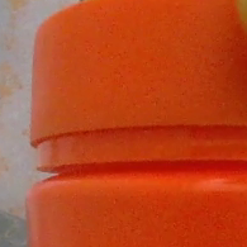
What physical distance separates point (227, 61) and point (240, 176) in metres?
0.01

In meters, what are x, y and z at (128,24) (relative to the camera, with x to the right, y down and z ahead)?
(0.001, -0.011, 0.057)

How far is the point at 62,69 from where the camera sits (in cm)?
6.3

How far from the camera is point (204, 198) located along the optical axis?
0.05m

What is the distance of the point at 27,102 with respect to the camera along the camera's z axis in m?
0.73

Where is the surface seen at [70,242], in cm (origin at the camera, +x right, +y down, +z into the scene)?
(-0.6, 1.4, 5.7)

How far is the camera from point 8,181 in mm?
766

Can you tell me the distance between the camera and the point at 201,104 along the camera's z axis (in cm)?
5.4

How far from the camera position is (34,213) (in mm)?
64

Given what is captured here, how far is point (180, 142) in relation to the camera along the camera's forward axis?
54mm

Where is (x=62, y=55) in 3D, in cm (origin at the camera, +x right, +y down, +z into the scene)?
(-0.7, -0.8, 6.3)

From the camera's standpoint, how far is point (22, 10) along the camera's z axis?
2.359 ft

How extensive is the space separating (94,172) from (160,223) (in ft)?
0.04

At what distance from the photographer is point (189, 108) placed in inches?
2.11
